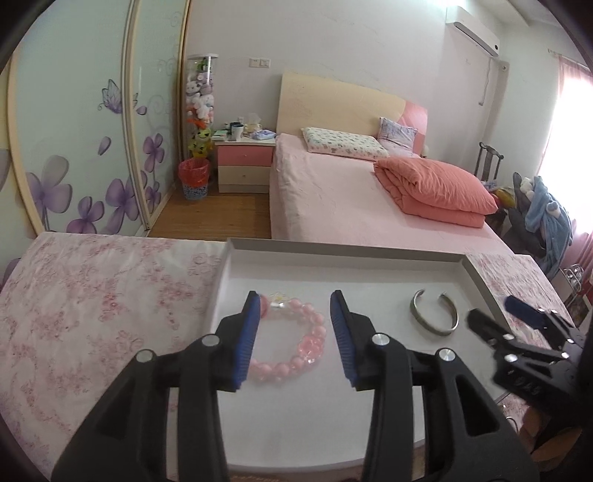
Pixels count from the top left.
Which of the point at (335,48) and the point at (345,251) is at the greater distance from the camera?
My answer is the point at (335,48).
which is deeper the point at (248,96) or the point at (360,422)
The point at (248,96) is further away.
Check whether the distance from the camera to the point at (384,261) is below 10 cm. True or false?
False.
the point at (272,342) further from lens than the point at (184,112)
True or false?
False.
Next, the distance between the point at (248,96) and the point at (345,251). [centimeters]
Around 195 cm, point to point.
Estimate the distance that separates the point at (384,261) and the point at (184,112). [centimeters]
Just about 203 cm.
